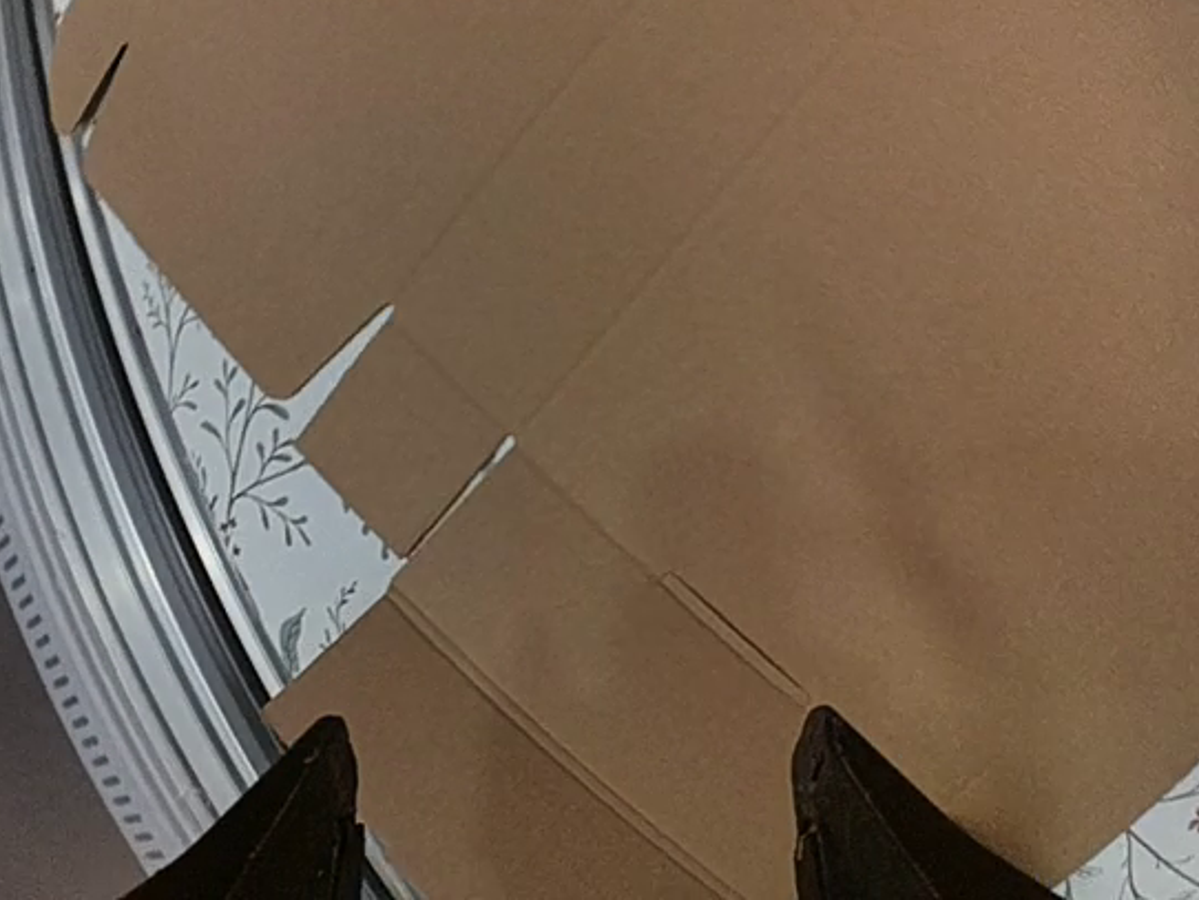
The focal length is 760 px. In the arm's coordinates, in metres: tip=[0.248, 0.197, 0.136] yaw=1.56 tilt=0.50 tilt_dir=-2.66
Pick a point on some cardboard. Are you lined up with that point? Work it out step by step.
Cardboard: at (799, 186)
Spot straight below the gripper: (679, 543)
Error right in the picture ≈ 0.038 m
Error up in the picture ≈ 0.103 m
Picture right, in the arm's axes = (cos(yaw), sin(yaw)) = (cos(1.56), sin(1.56)) = (0.011, 1.000)
Picture up, in the arm's axes = (-sin(yaw), cos(yaw)) = (-1.000, 0.011)
Move = error right × picture right + error up × picture up = 0.038 × (0.011, 1.000) + 0.103 × (-1.000, 0.011) = (-0.103, 0.039) m
Goal = tip + move = (0.248, 0.197) + (-0.103, 0.039) = (0.145, 0.236) m
Length of the move = √((-0.103)² + 0.039²) = 0.110 m
Lined up (within 0.02 m)? 0.110 ≥ 0.02, so no
